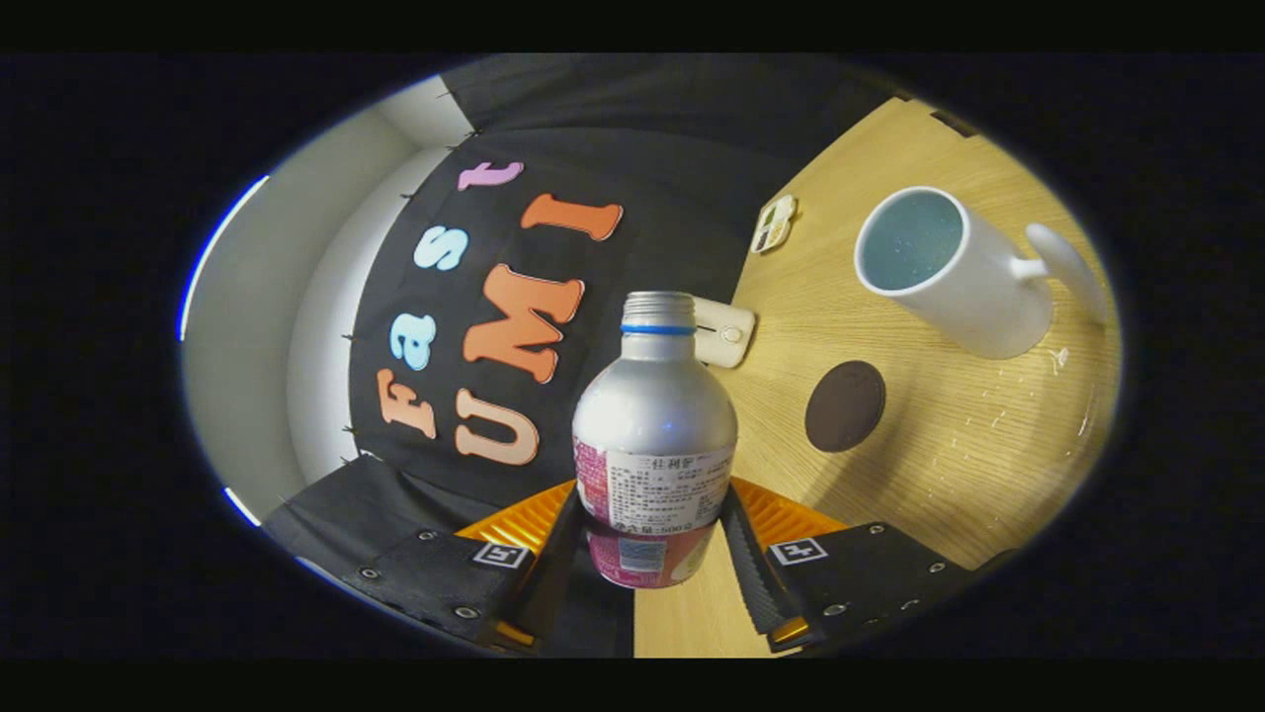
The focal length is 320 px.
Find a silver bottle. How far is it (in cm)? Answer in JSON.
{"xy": [656, 418], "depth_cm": 10.2}
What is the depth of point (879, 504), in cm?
15.3
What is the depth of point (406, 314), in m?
0.93
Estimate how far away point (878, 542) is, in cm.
6.1
